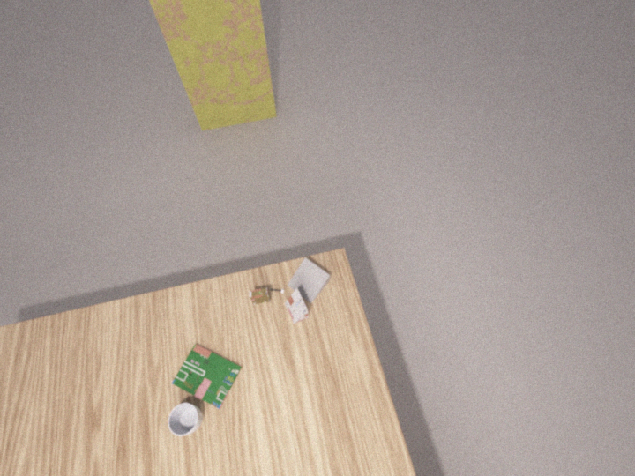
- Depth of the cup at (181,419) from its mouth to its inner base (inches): 2.0
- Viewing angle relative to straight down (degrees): 28
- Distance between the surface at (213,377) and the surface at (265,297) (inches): 8.4
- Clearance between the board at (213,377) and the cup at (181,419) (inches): 0.7
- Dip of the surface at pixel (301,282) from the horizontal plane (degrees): 29
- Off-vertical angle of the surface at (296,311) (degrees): 29
